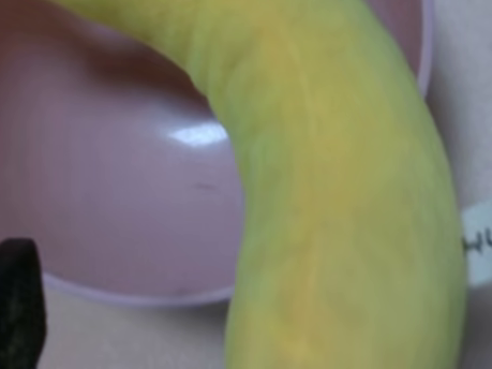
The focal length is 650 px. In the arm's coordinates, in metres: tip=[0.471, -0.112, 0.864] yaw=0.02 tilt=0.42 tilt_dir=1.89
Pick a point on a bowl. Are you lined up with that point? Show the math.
Bowl: pixel (72, 141)
Spot straight below the gripper: (284, 274)
Offset right in the picture ≈ -0.083 m
Offset up in the picture ≈ 0.021 m
Picture right, in the arm's axes = (cos(yaw), sin(yaw)) = (cos(0.02), sin(0.02)) = (1.000, 0.020)
Picture up, in the arm's axes = (-sin(yaw), cos(yaw)) = (-0.020, 1.000)
Move = offset right * picture right + offset up * picture up = -0.083 * (1.000, 0.020) + 0.021 * (-0.020, 1.000) = (-0.083, 0.019) m
New position = tip + move = (0.471, -0.112) + (-0.083, 0.019) = (0.388, -0.093) m
Length of the move = sqrt((-0.083)^2 + 0.019^2) = 0.085 m
Lined up (within 0.02 m)? 0.085 >= 0.02, so no
